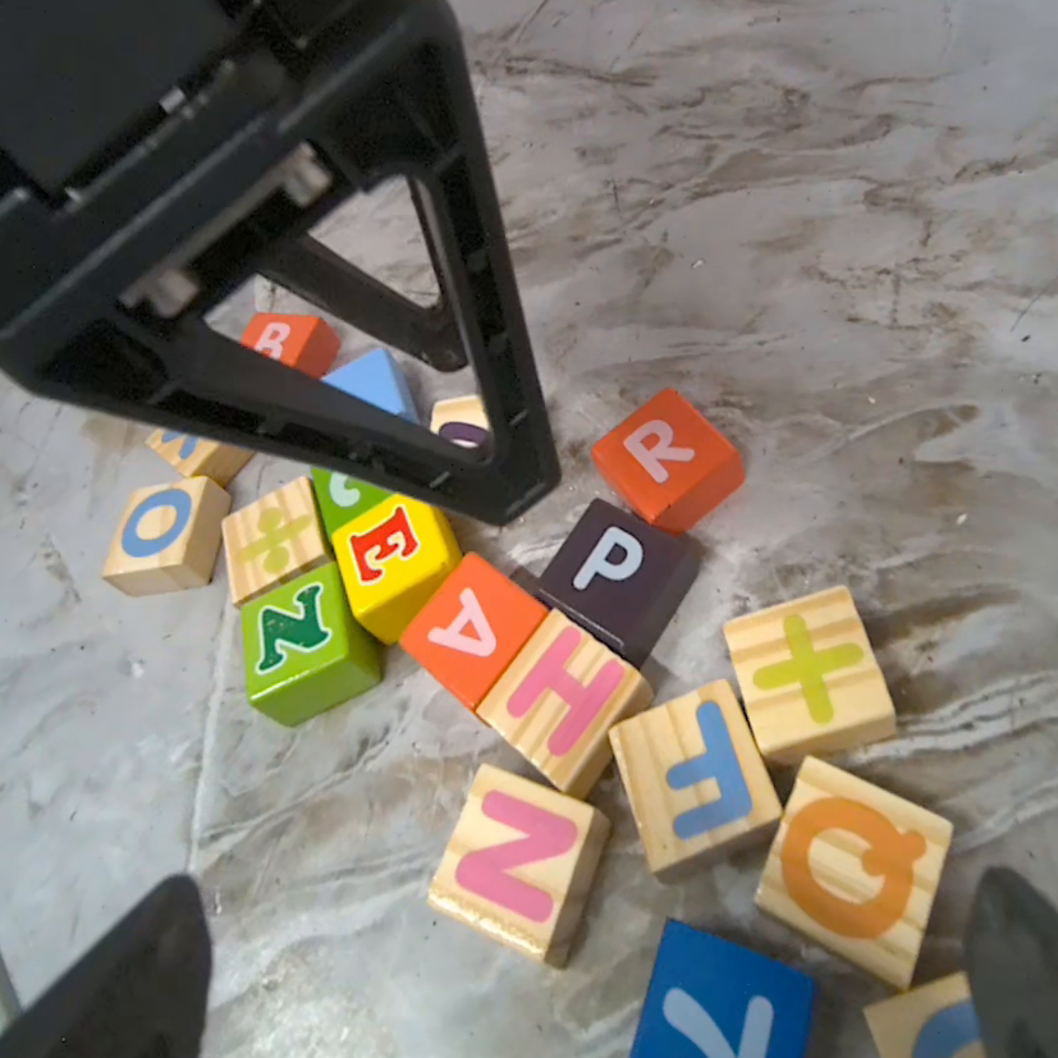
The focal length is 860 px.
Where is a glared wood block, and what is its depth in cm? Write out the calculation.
Location: (526, 839)
Edges: (450, 836), (587, 892)
Apparent size = √((587 − 450)² + (892 − 836)²) = 148 px
Physical size ≈ 3.2 cm
Depth = focal length × physical size / apparent size = 860 × 3.2 / 148 = 18.6 cm
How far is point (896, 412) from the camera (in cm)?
23.4
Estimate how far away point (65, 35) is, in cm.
8.5
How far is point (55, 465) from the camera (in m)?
0.322
